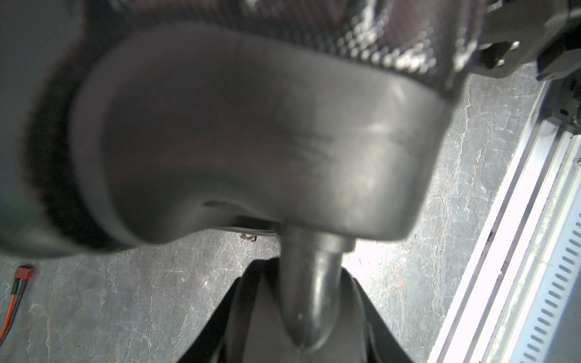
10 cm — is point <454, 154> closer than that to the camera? no
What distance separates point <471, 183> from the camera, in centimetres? Close to 25.7 cm.
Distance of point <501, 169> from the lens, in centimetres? I'd estimate 25.9 cm.
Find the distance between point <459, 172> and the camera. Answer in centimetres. 25.7 cm from the camera.
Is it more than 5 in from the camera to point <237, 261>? yes
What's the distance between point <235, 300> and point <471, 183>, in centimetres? About 31.3 cm, straight-line.
